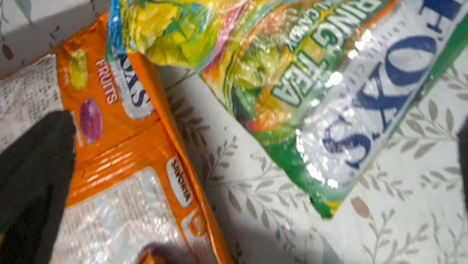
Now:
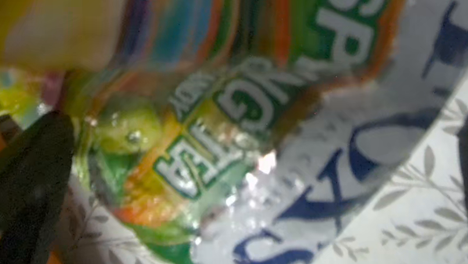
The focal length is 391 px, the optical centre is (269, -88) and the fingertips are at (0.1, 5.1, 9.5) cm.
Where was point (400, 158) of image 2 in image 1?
[414, 68]
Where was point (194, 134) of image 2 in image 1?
[300, 59]
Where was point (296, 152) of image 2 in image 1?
[356, 62]
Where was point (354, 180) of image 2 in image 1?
[389, 82]
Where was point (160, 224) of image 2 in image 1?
[278, 126]
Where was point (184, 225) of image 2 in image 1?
[292, 124]
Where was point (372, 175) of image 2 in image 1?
[400, 81]
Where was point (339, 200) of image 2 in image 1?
[382, 96]
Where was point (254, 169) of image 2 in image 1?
[334, 75]
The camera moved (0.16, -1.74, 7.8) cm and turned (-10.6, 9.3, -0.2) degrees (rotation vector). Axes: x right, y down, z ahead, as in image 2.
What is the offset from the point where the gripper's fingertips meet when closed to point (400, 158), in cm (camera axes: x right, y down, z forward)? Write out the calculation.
Match in image 1: (414, 68)
Lens distortion: small
Without the rotation = (414, 68) rotated by (10.6, -9.3, 0.2) degrees = (339, -15)
Shift in y = -15 - 158 = -173 px
Pixels from centre = -15 - (-88) = 73 px
Depth = (focal length · move down - pixels from centre · move ahead) / shift = (391 · (-1.74) - 73 · 7.8) / (-173) = (-680.34 - 569.4) / (-173) = -1249.74 / (-173) = 7.2 cm
Right of the camera ≈ 2.4 cm
Down from the camera ≈ 4.2 cm
From the fingertips = (right, down, depth) - fingertips = (2.4, 4.2, 7.2) - (0.1, 5.1, 9.5) = (2.3, -0.9, -2.3) cm
Between the fingers? maybe
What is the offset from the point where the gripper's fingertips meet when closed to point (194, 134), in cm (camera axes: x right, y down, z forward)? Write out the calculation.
Match in image 1: (300, 59)
Lens distortion: small
Without the rotation = (300, 59) rotated by (10.6, -9.3, 0.2) degrees = (236, -19)
Shift in y = -19 - 134 = -153 px
Pixels from centre = -19 - (-88) = 69 px
Depth = (focal length · move down - pixels from centre · move ahead) / shift = (391 · (-1.74) - 69 · 7.8) / (-153) = (-680.34 - 538.2) / (-153) = -1218.54 / (-153) = 8.0 cm
Right of the camera ≈ -1.5 cm
Down from the camera ≈ 4.2 cm
From the fingertips = (right, down, depth) - fingertips = (-1.5, 4.2, 8.0) - (0.1, 5.1, 9.5) = (-1.6, -0.9, -1.5) cm
Between the fingers? maybe
